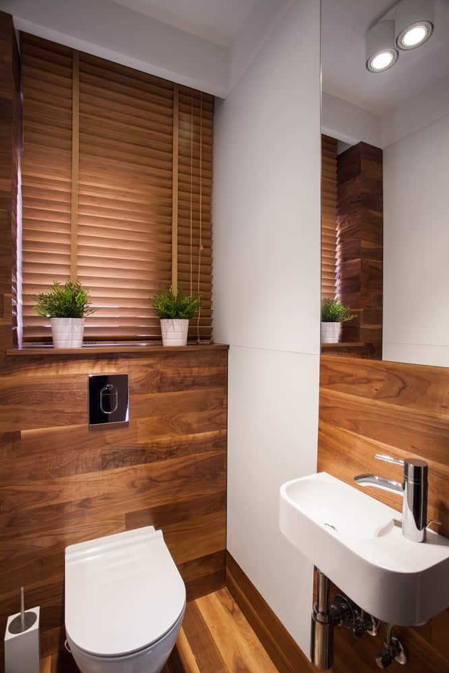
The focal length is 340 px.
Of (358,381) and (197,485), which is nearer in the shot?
(358,381)

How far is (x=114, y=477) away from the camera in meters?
1.57

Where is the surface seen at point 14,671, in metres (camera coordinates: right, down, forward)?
(-0.74, 1.19, 1.22)

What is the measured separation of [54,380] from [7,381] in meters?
0.17

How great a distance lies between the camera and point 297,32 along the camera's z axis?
4.20 ft

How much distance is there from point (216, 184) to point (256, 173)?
48 cm

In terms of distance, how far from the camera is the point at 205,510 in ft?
5.82

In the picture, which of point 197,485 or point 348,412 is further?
point 197,485

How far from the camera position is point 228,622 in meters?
1.58

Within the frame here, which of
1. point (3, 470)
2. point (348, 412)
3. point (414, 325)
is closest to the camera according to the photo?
point (414, 325)

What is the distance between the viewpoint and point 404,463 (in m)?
0.82

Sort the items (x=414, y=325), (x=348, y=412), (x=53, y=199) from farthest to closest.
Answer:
(x=53, y=199), (x=348, y=412), (x=414, y=325)

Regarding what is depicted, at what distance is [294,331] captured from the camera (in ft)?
4.30

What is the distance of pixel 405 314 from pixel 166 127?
165 centimetres

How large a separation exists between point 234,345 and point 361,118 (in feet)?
3.49

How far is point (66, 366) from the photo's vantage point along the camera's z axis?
1460mm

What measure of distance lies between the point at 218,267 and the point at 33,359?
1.05 m

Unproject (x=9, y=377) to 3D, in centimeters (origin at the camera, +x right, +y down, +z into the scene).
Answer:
(-86, 17, 138)

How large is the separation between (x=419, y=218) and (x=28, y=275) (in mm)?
1579

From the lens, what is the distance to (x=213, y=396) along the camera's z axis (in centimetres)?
179

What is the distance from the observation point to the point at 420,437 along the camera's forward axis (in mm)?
878

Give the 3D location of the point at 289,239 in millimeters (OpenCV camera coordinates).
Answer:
(255, -380, 1340)

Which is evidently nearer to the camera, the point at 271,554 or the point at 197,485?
the point at 271,554
